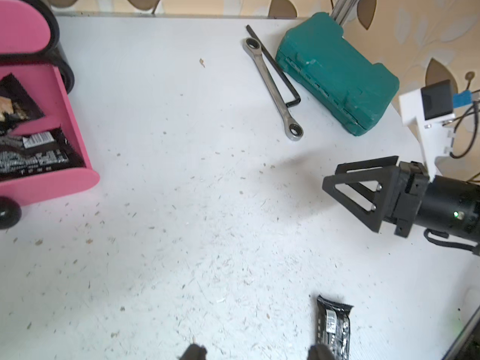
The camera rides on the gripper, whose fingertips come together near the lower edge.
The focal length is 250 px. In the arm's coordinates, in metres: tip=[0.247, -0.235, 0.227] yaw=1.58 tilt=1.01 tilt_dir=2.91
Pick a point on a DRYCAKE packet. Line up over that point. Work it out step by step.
DRYCAKE packet: pixel (36, 153)
Where the gripper would land: (186, 356)
Offset right in the image ≈ -0.184 m
Offset up in the image ≈ 0.180 m
Image right, in the arm's axes = (cos(yaw), sin(yaw)) = (cos(1.58), sin(1.58)) = (-0.009, 1.000)
Image up, in the arm's axes = (-sin(yaw), cos(yaw)) = (-1.000, -0.009)
Move = offset right × image right + offset up × image up = -0.184 × (-0.009, 1.000) + 0.180 × (-1.000, -0.009) = (-0.178, -0.186) m
New position = tip + move = (0.247, -0.235) + (-0.178, -0.186) = (0.069, -0.421) m
Distance to move = √((-0.178)² + (-0.186)²) = 0.257 m
Lined up before moving (within 0.02 m)? 0.257 ≥ 0.02, so no
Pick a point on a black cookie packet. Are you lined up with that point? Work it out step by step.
Black cookie packet: pixel (333, 312)
Where the gripper would land: (186, 356)
Offset right in the image ≈ 0.181 m
Offset up in the image ≈ 0.047 m
Image right, in the arm's axes = (cos(yaw), sin(yaw)) = (cos(1.58), sin(1.58)) = (-0.009, 1.000)
Image up, in the arm's axes = (-sin(yaw), cos(yaw)) = (-1.000, -0.009)
Move = offset right × image right + offset up × image up = 0.181 × (-0.009, 1.000) + 0.047 × (-1.000, -0.009) = (-0.049, 0.181) m
New position = tip + move = (0.247, -0.235) + (-0.049, 0.181) = (0.198, -0.054) m
Distance to move = √((-0.049)² + 0.181²) = 0.188 m
Lined up (within 0.02 m)? 0.188 ≥ 0.02, so no
